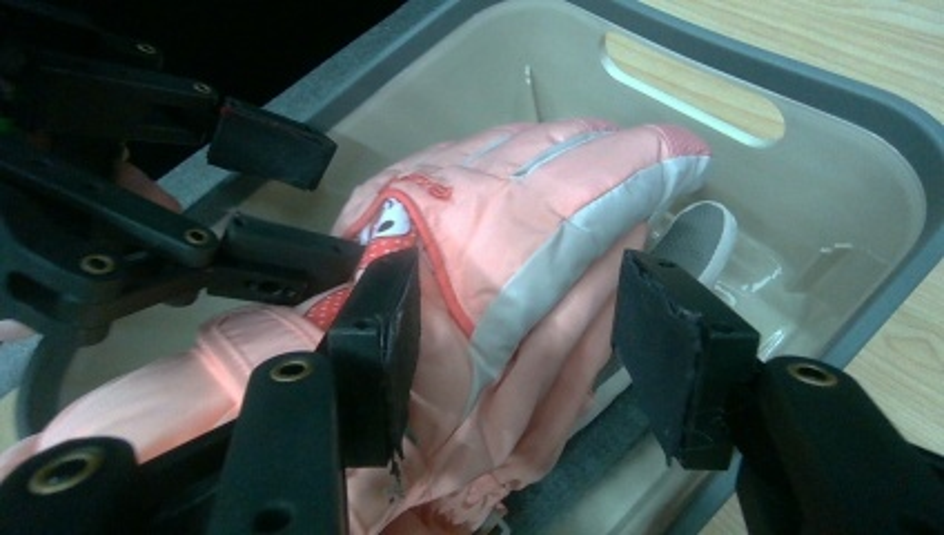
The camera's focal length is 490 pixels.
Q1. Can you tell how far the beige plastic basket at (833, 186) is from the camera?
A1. Depth: 0.165 m.

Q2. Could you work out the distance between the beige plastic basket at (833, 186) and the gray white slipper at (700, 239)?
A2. It's about 0.046 m.

